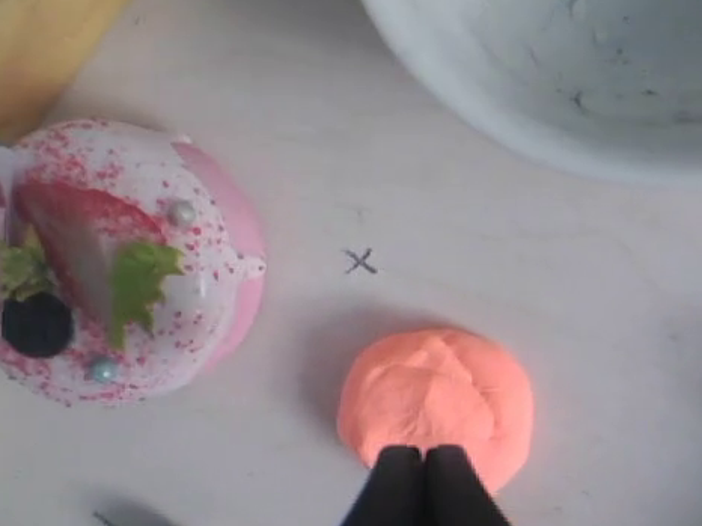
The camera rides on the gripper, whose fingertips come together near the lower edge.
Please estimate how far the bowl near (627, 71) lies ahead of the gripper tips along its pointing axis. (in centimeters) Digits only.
7.5
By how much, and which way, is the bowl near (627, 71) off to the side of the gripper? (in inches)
1.9 right
